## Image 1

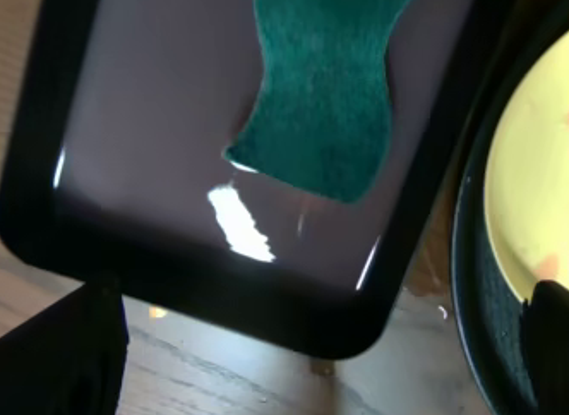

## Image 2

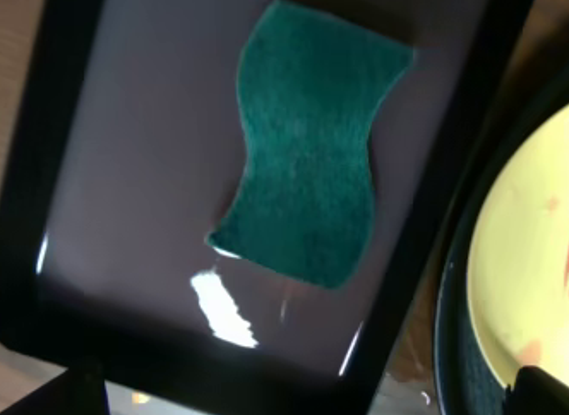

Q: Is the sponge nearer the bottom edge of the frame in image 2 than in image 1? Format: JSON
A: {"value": "yes"}
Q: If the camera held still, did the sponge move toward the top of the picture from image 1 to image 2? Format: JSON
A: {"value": "no"}
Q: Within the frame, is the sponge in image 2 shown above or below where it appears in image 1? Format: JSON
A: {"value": "below"}
